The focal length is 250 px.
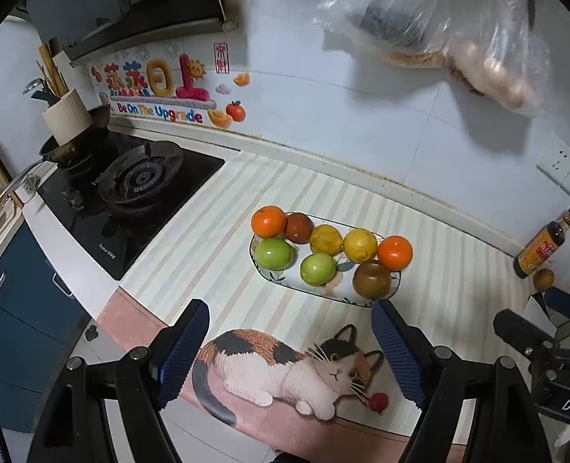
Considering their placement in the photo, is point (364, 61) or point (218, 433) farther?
point (218, 433)

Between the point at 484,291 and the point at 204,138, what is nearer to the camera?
the point at 484,291

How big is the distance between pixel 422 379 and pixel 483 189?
0.551 meters

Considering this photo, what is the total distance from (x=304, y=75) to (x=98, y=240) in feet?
1.930

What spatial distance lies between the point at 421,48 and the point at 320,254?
1.211 feet

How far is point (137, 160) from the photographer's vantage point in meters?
0.600

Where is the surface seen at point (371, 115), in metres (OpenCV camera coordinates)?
(0.174, -0.234, 0.444)

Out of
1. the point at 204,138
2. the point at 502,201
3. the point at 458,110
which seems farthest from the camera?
the point at 204,138

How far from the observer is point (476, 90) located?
0.263 meters

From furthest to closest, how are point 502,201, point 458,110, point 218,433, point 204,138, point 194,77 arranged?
point 218,433 > point 204,138 > point 194,77 > point 502,201 > point 458,110

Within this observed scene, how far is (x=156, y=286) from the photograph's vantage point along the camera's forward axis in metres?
0.417

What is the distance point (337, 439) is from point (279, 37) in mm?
712

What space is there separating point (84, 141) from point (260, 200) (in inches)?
24.62

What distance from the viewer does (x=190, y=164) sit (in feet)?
2.036

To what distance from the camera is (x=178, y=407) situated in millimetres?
860

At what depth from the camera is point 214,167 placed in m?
0.612

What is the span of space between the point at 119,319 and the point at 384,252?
1.629 feet

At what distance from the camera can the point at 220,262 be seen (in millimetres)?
453

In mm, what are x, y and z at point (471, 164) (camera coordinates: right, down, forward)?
(387, -140, 398)

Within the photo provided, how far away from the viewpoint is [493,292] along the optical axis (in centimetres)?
40.7

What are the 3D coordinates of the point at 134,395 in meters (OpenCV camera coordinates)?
(-0.045, 0.048, 0.051)

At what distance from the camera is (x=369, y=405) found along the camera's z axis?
0.989ft
